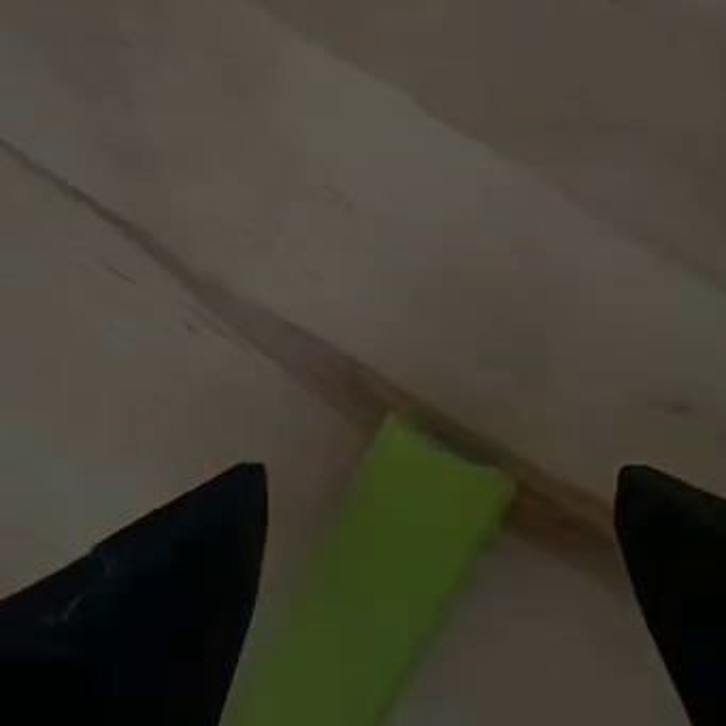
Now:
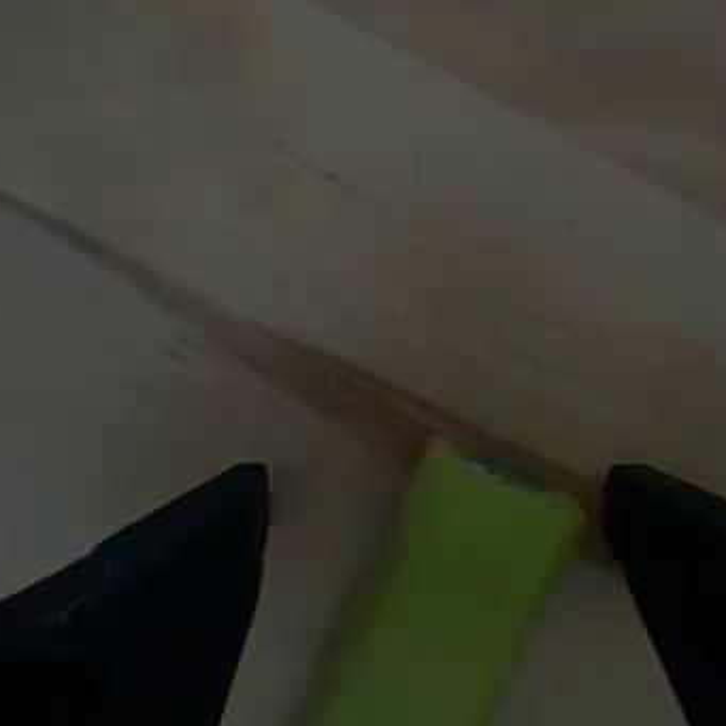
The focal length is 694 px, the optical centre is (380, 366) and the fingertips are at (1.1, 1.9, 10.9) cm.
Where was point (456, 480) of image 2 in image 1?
[403, 447]
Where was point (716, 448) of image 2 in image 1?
[639, 447]
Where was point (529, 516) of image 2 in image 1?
[468, 483]
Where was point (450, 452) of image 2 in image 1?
[403, 424]
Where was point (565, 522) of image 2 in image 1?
[496, 494]
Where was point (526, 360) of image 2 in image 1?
[483, 362]
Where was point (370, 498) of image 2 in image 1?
[339, 460]
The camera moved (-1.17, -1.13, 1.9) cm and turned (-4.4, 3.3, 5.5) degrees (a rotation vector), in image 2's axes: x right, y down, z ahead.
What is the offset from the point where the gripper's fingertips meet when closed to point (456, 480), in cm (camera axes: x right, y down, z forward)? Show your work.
In image 1: (403, 447)
Lens distortion: small
With the camera's turn undone = (403, 447) rotated by (4.4, -3.3, -5.5) degrees = (368, 393)
Shift in x = 368 - 456 = -88 px
Pixels from centre = 368 - 380 = -12 px
Depth = (focal length * move right - pixels from centre * move ahead) / shift = (694 * (-1.17) - (-12) * 1.9) / (-88) = (-811.98 - (-22.8)) / (-88) = -789.18 / (-88) = 9.0 cm
Right of the camera = (x - centre x) * depth / focal length = (456 - 380) * 9.0 / 694 = 1.0 cm
Down from the camera = (y - centre y) * depth / focal length = (480 - 366) * 9.0 / 694 = 1.5 cm
From the fingertips = (right, down, depth) - fingertips = (1.0, 1.5, 9.0) - (1.1, 1.9, 10.9) = (-0.1, -0.4, -1.9) cm
Would closing now pinch that exact spot? maybe
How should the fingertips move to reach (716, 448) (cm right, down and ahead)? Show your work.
In image 1: (639, 447)
Lens distortion: small
With the camera's turn undone = (639, 447) rotated by (4.4, -3.3, -5.5) degrees = (597, 370)
Shift in x = 597 - 716 = -119 px
Pixels from centre = 597 - 380 = 217 px
Depth = (focal length * move right - pixels from centre * move ahead) / shift = (694 * (-1.17) - 217 * 1.9) / (-119) = (-811.98 - 412.3) / (-119) = -1224.28 / (-119) = 10.3 cm
Right of the camera = (x - centre x) * depth / focal length = (716 - 380) * 10.3 / 694 = 5.0 cm
Down from the camera = (y - centre y) * depth / focal length = (448 - 366) * 10.3 / 694 = 1.2 cm
From the fingertips = (right, down, depth) - fingertips = (5.0, 1.2, 10.3) - (1.1, 1.9, 10.9) = (3.9, -0.7, -0.6) cm
Would closing now pinch that exact spot? maybe
